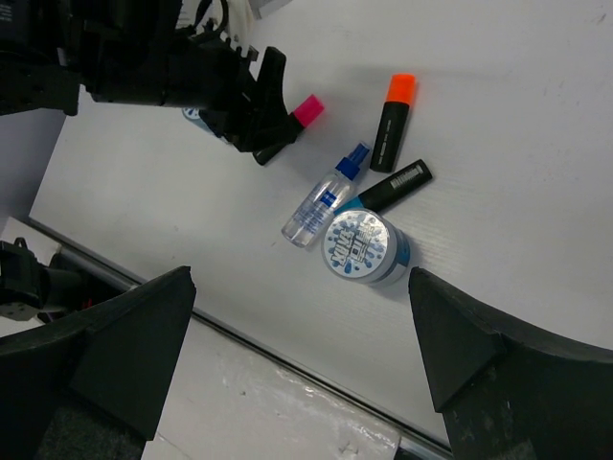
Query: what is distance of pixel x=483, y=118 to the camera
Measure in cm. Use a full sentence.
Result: Relative to the camera, pixel x=483, y=118 sits at a depth of 36.0 cm.
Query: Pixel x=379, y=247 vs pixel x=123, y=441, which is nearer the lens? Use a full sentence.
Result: In the comparison between pixel x=379, y=247 and pixel x=123, y=441, the closer to the camera is pixel x=123, y=441.
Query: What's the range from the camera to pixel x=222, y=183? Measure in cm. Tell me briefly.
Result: The picture puts pixel x=222, y=183 at a depth of 49.8 cm.
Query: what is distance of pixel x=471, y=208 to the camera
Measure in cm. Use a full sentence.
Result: Relative to the camera, pixel x=471, y=208 sits at a depth of 34.9 cm.
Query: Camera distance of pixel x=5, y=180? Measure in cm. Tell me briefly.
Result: The z-distance from the camera to pixel x=5, y=180 is 70.1 cm.
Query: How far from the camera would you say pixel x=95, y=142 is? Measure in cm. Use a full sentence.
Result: Relative to the camera, pixel x=95, y=142 sits at a depth of 65.6 cm.
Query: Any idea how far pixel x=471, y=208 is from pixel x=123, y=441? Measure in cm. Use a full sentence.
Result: Taking depth into account, pixel x=471, y=208 and pixel x=123, y=441 are 32.7 cm apart.
